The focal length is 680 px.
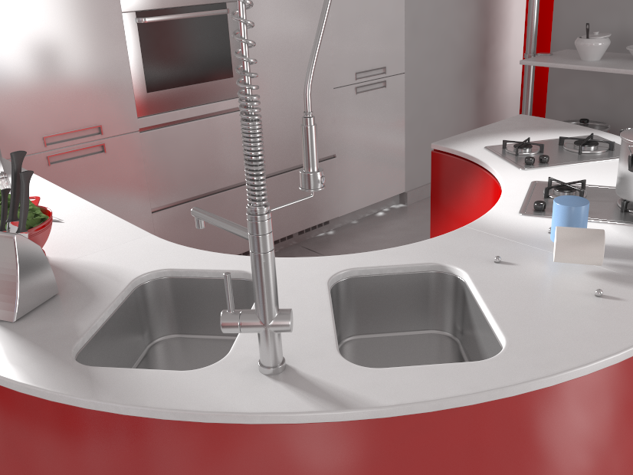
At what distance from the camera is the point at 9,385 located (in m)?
1.24

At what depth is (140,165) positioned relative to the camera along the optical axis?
122 inches

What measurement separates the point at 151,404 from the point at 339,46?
2.94 meters

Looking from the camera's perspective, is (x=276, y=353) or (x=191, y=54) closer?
(x=276, y=353)

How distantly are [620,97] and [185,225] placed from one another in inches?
110

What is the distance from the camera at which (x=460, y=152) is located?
2.45 metres

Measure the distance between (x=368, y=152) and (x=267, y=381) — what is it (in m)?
3.04

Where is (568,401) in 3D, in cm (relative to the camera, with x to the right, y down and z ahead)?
(44, 29, 120)

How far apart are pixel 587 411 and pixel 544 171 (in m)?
1.11

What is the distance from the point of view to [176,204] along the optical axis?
3310 mm

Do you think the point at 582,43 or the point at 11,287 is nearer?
the point at 11,287

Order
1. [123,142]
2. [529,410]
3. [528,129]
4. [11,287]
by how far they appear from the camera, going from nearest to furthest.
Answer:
[529,410] → [11,287] → [528,129] → [123,142]

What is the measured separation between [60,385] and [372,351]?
0.70 m

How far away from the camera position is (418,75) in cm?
423

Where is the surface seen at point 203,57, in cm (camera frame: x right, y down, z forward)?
(-53, -84, 318)

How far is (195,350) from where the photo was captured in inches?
64.5

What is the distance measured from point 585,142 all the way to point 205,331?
1511 mm

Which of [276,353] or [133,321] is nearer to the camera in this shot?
[276,353]

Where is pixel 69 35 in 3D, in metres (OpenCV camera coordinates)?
(-1.00, -0.82, 2.74)

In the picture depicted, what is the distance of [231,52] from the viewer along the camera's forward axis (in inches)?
129

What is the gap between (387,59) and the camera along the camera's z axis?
4006 millimetres

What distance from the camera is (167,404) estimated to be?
114 centimetres

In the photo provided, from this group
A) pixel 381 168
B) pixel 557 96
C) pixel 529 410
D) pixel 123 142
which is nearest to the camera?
pixel 529 410
